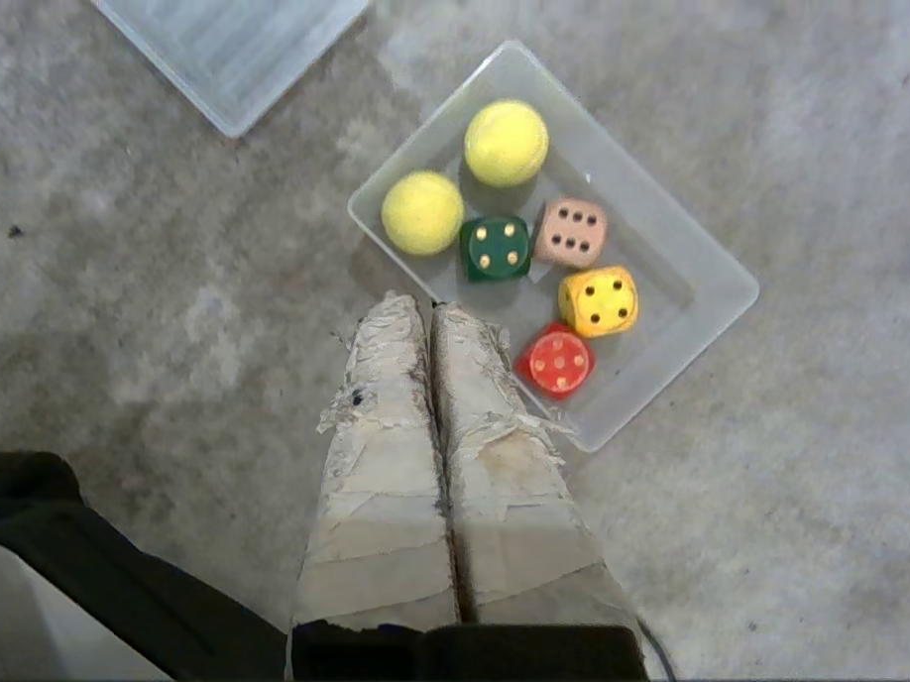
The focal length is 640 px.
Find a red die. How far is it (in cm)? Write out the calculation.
Position in the image: (556, 360)
Opposite edges: (535, 389), (578, 336)
Size in pixels = sqrt((578 - 535)^2 + (389 - 336)^2) = 68 px
True size: about 5.2 cm
Distance from the camera = focal length * true size / size in pixels = 640 * 5.2 / 68 = 48.9 cm
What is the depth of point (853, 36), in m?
0.519
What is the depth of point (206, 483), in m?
0.567
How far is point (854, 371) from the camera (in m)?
0.528
